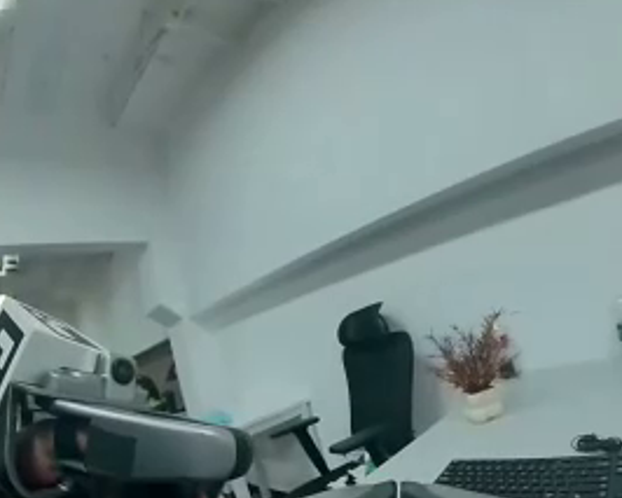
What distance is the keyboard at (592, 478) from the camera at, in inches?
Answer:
Approximately 12.3 inches.
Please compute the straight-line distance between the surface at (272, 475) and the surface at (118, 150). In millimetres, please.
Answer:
Estimated: 2789 millimetres.
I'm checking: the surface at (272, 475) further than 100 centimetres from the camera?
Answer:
Yep.
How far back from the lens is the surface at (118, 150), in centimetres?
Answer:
285.6 centimetres or so.
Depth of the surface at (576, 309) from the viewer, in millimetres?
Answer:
It's roughly 954 millimetres from the lens.
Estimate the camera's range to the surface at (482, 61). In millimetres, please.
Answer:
Maybe 1110 millimetres.
